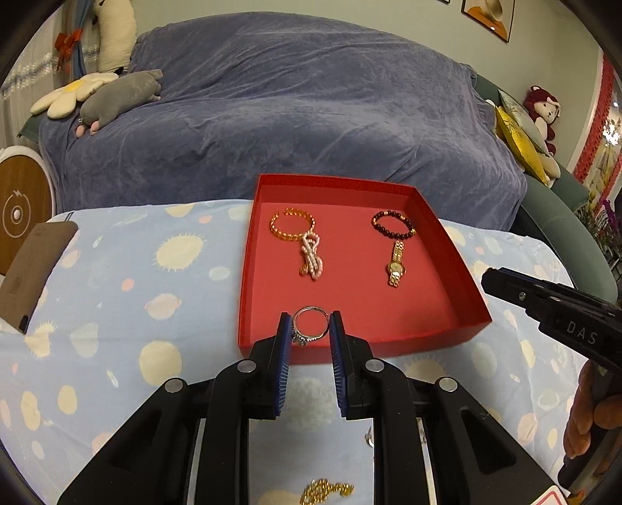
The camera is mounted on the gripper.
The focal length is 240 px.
Does the spot at (374, 305) or the spot at (250, 402) sit farther from the camera?
Answer:
spot at (374, 305)
Give the 3D distance separating the spot at (250, 402) and the spot at (374, 305). I need it in cm. Digits only.
Answer:
20.5
What is the range offset of the spot at (481, 212) behind the spot at (272, 145) in cm? Digits only.
Answer:
17.2
